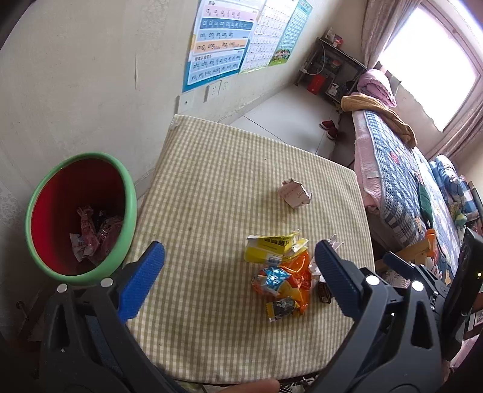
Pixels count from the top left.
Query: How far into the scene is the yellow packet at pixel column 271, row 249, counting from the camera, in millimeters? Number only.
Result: 263
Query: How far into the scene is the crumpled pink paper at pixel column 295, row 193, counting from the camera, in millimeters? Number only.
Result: 369
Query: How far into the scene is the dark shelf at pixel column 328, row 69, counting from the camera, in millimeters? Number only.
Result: 1836
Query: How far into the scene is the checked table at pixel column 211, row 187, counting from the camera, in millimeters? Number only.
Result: 346
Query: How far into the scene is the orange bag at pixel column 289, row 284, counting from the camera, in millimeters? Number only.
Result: 231
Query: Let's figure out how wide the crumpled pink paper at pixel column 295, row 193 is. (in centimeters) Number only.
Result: 6.5
